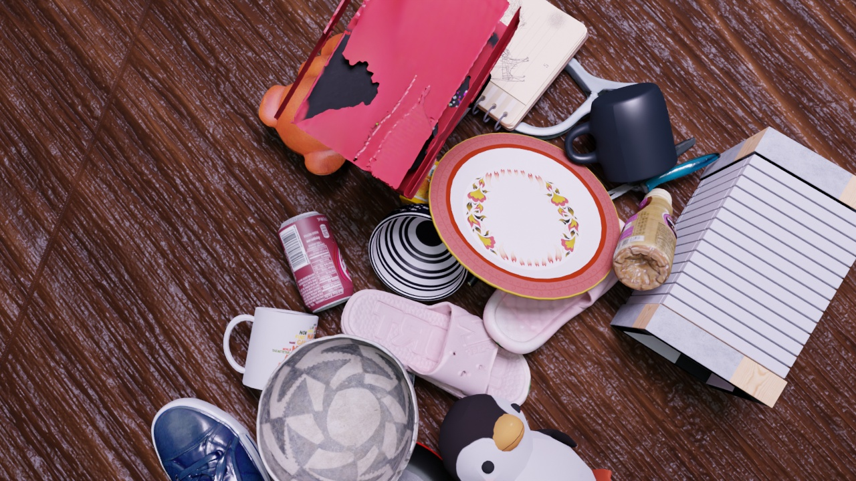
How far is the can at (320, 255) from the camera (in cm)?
75.0
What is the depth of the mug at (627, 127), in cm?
72.5
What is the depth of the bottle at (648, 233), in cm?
69.6
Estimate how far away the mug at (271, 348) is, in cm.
73.4
